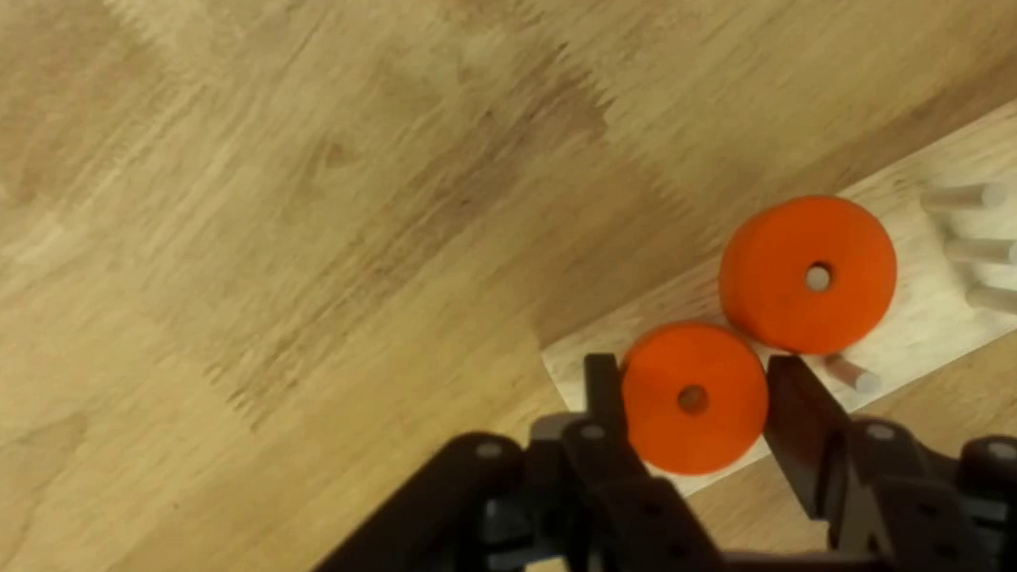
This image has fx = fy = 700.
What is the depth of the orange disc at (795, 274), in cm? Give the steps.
True size ≈ 3.9 cm
Edges: (720, 274), (896, 274)
Size in pixels = 896 − 720 = 176 px
Distance = focal length × true size / size in pixels = 700 × 3.9 / 176 = 15.5 cm
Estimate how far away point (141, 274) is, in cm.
19.2
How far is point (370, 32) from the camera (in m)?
0.18
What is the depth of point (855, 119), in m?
0.19
